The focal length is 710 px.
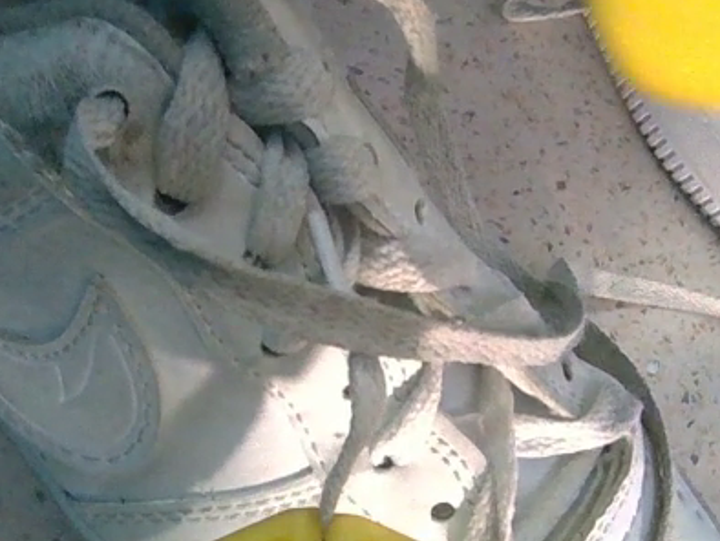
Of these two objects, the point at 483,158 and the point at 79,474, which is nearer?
the point at 79,474

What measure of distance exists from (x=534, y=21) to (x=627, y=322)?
109mm

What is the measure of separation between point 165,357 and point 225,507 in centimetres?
3.0

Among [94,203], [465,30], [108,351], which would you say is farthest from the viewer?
[465,30]

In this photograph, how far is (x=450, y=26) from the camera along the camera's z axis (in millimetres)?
240

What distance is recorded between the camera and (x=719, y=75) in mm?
62

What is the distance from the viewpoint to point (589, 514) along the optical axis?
0.116 meters

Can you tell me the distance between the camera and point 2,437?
0.155 meters

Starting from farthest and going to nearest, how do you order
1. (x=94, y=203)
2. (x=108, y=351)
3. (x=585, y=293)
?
(x=585, y=293) > (x=108, y=351) > (x=94, y=203)

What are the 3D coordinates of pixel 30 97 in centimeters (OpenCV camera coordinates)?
(-3.8, -2.0, 7.9)

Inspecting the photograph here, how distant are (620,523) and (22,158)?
0.346 feet

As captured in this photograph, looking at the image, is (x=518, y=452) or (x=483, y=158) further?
(x=483, y=158)

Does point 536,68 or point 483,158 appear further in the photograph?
point 536,68

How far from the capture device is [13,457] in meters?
0.154

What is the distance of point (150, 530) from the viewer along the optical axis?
4.61 inches

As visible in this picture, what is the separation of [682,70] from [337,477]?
0.224 feet

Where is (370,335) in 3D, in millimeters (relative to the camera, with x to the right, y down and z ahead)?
(1, 8, 92)

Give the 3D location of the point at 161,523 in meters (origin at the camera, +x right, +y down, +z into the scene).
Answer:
(-0.033, 0.042, 0.116)

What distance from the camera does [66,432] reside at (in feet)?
0.356

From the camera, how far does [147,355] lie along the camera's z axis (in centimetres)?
9.8

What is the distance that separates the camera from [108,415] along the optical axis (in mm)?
105

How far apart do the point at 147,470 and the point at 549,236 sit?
5.96 inches

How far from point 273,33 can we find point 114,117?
2.1 cm
